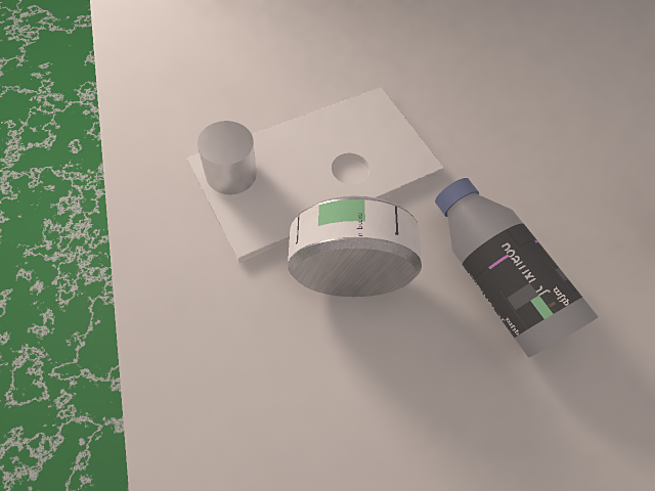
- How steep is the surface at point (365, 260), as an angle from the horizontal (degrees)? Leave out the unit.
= 90
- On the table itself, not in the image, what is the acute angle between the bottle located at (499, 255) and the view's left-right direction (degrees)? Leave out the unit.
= 62
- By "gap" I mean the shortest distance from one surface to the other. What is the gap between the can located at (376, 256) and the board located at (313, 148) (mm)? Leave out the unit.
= 18
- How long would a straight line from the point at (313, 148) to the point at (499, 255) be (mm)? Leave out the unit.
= 170
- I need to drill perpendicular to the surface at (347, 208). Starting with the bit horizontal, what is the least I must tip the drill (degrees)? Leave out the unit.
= 78
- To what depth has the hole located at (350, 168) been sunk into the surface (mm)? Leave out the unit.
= 7
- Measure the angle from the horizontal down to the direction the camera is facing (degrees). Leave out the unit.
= 63
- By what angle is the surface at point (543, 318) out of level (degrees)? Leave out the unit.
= 39
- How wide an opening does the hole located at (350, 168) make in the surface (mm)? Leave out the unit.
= 31
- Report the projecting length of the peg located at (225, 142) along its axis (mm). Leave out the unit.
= 38
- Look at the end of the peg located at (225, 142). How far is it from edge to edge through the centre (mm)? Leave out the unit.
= 39
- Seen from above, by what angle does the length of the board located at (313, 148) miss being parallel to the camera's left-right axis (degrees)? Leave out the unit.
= 29
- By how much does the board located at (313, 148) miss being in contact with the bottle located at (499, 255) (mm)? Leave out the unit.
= 29
